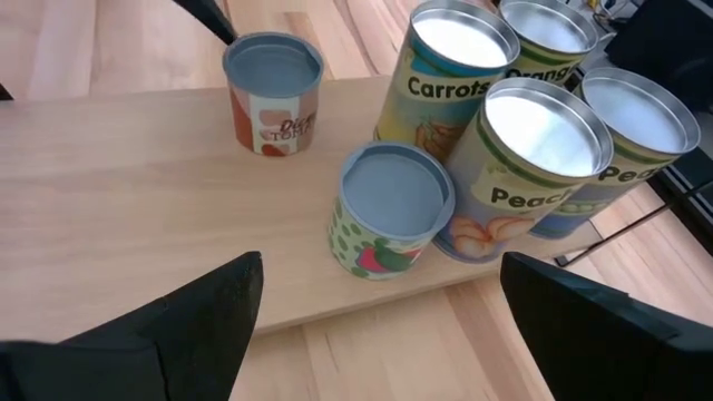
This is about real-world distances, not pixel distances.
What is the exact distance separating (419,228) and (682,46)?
227.8cm

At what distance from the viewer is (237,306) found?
0.284ft

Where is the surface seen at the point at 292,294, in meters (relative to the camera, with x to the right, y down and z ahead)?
(-0.037, 0.054, 0.210)

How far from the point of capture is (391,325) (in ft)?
0.819

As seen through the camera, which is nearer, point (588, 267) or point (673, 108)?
point (673, 108)

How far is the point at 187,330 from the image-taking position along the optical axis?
6.6 cm

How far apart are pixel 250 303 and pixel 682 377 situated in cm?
8.7

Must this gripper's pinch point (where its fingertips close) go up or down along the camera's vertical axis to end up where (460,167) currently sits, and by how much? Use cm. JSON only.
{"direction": "up", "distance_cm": 3.7}

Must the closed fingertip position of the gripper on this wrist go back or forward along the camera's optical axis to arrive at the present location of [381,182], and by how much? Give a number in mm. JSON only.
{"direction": "forward", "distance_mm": 91}

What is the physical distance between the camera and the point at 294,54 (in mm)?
237

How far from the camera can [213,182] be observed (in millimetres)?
242

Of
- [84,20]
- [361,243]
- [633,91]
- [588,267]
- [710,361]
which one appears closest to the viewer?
[710,361]

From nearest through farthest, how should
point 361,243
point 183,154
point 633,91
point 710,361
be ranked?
point 710,361 → point 361,243 → point 633,91 → point 183,154

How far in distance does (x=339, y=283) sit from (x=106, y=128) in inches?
7.68

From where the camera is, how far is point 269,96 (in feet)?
0.705

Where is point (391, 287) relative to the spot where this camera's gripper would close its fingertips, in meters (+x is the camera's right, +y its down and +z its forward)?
(0.012, 0.034, 0.111)

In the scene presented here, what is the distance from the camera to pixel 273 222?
9.22 inches

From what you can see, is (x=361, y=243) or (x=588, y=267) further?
(x=588, y=267)

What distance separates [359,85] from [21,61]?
12.13 inches

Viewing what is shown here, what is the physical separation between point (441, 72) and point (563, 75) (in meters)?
0.088

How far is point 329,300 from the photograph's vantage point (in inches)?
8.35

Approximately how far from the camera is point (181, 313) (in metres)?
0.066

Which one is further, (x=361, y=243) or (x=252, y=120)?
(x=252, y=120)

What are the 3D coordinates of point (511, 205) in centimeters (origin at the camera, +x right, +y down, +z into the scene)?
(7.6, 0.1, 17.4)

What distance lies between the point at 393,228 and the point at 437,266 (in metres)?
0.065

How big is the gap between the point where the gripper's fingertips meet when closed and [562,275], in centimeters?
4.5

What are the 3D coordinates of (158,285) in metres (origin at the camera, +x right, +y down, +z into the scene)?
(-0.110, 0.046, 0.200)
